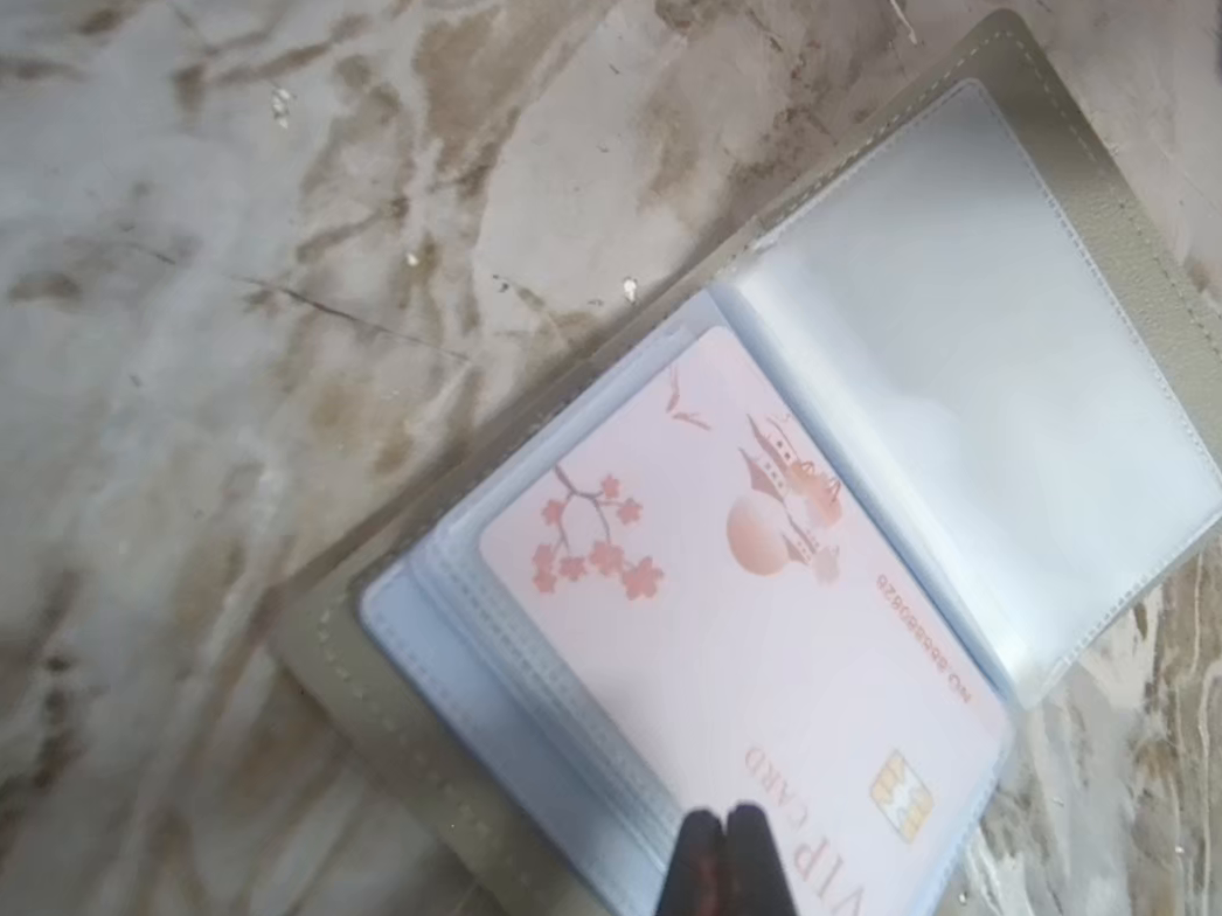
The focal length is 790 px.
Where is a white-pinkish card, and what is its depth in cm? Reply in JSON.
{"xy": [724, 597], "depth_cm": 12.0}
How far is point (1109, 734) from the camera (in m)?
0.17
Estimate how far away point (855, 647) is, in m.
0.13
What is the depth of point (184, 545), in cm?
9.9
